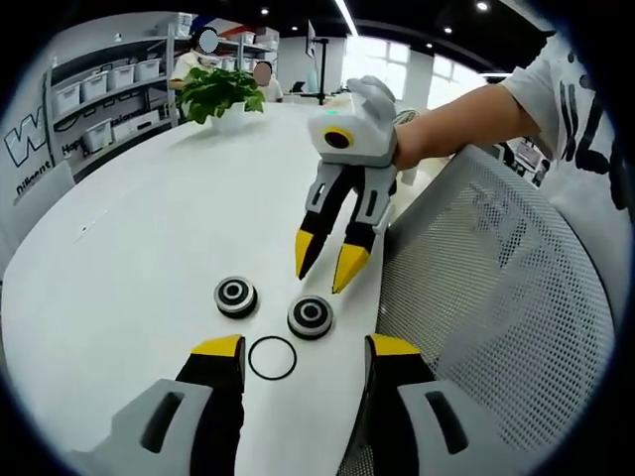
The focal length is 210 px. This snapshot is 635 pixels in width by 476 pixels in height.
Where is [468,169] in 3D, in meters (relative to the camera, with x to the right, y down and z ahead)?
(0.192, -0.091, 0.198)

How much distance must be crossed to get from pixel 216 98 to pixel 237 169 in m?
0.42

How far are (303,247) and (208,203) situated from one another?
22.8 centimetres

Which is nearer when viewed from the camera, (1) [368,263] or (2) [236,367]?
(2) [236,367]

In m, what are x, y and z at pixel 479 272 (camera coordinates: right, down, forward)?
(0.155, 0.028, 0.151)

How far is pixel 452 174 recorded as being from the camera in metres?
0.22

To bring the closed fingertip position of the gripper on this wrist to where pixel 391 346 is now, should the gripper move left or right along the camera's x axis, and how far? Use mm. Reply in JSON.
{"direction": "right", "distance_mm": 35}

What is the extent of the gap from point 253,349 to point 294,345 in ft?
0.13

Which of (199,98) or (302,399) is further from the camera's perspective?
(199,98)

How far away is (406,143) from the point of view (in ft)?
0.70

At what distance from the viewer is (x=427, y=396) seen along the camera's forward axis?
0.05m

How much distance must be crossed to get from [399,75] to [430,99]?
88.0 cm

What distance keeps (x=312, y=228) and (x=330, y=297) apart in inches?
2.99

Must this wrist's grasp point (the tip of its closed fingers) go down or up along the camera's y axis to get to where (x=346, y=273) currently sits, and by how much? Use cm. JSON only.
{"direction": "up", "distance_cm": 3.2}

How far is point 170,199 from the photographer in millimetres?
343

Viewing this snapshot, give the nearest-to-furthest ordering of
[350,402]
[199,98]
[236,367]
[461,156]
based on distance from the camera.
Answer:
[236,367] → [350,402] → [461,156] → [199,98]

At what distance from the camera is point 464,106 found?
181mm

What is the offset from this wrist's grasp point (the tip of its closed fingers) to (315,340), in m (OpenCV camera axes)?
(-0.003, 0.034, 0.068)

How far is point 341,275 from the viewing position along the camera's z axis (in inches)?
7.25

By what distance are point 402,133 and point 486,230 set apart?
14.8 cm

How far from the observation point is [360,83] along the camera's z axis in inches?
5.49

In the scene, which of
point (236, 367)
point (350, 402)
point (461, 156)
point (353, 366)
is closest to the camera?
point (236, 367)

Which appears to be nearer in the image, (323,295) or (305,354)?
(305,354)

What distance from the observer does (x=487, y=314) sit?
12.3 centimetres

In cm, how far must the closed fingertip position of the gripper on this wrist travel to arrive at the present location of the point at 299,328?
6.4

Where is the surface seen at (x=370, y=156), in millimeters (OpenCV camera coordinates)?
(50, -77, 173)

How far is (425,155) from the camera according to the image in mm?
231
